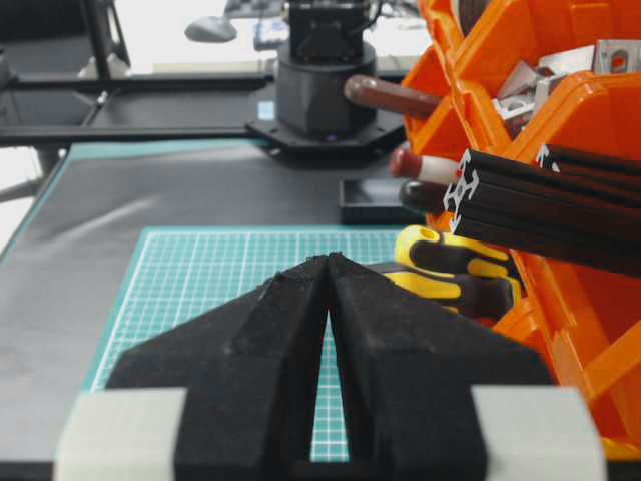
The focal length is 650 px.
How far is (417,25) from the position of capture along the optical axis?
40.86 inches

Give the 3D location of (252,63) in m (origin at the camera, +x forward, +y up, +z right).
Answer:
(0.937, 0.269, -0.092)

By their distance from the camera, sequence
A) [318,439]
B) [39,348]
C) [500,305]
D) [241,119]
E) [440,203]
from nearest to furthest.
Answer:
1. [500,305]
2. [440,203]
3. [318,439]
4. [39,348]
5. [241,119]

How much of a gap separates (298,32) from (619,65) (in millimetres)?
462

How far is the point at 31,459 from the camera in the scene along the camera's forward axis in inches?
16.85

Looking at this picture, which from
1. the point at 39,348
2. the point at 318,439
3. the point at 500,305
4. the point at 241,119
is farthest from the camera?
the point at 241,119

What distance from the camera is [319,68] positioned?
2.209 feet

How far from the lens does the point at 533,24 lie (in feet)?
0.953

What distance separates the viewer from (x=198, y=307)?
1.779ft

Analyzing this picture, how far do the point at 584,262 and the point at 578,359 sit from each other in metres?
0.031

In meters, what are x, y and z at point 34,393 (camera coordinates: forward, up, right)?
(0.473, -0.104, -0.205)

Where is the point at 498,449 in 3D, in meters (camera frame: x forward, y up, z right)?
(0.069, -0.021, 0.019)

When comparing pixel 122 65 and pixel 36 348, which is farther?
pixel 122 65

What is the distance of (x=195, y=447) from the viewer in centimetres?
6.6

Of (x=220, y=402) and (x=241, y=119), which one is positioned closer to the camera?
(x=220, y=402)

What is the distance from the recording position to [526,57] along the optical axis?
29.9 centimetres

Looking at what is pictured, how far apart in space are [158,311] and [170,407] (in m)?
0.485

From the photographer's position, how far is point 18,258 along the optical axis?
0.592 meters

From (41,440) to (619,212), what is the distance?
40.1cm

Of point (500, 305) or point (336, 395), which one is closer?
point (500, 305)

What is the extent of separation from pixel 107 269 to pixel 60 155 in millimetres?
278

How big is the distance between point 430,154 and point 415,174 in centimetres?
3.8

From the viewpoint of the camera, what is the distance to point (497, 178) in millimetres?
179
